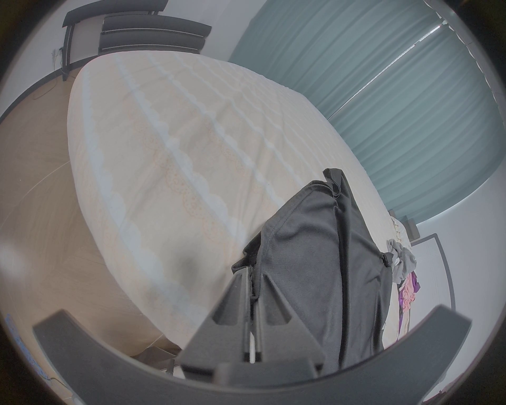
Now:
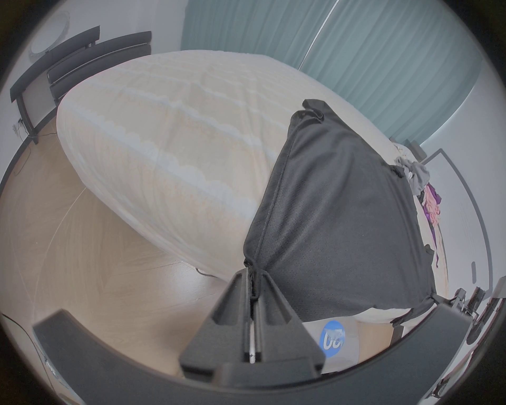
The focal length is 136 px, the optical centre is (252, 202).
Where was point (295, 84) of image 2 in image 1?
[319, 140]
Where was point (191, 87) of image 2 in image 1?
[201, 116]
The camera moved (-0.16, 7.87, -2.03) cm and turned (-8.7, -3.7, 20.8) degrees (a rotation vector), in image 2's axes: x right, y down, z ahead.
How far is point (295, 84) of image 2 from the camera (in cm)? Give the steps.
Match in image 1: (319, 140)
Lens distortion: too large to triangulate
Estimated depth ≈ 38.8 cm
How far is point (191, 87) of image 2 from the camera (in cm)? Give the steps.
Match in image 1: (201, 116)
Lens distortion: too large to triangulate
Estimated depth ≈ 17.2 cm
